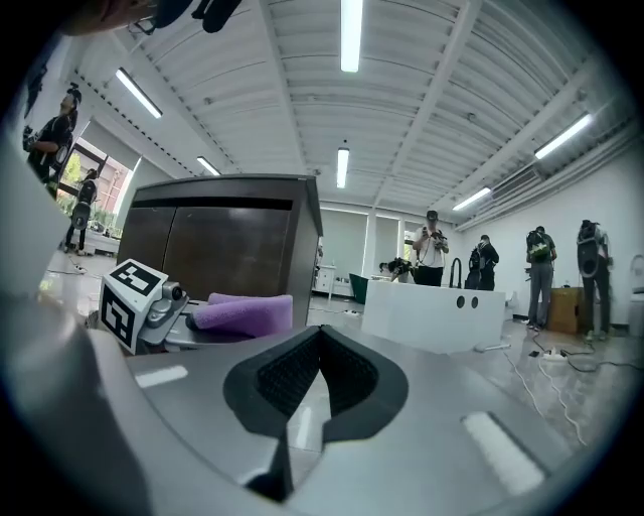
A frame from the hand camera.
Input: what's the real distance the spot at pixel x=359, y=264 to the spot at pixel x=280, y=135
I need it in meters.
Output: 3.75
Input: Tell me how far into the scene the spot at pixel x=243, y=190 sits, measured from the camera. I need it in meters.
Output: 0.32
Input: Verify: the spot at pixel x=280, y=135 has smaller depth from the camera than the spot at pixel x=363, y=274. Answer yes or no.
Output: yes
Input: Depth ordering question: the spot at pixel x=359, y=264 in front of the spot at pixel x=207, y=136 relative to the camera? Answer yes or no.
Output: no
Input: Which of these is closer to the viewer: the spot at pixel x=326, y=135 or the spot at pixel x=451, y=210?
Output: spot at pixel x=326, y=135
Input: Now find how far the spot at pixel x=326, y=135 is from the spot at pixel x=207, y=136. I need it in meters.
Output: 2.46
Input: Calculate the distance from the spot at pixel x=451, y=210 to the spot at pixel x=243, y=190. I need it in meters.
Output: 5.25
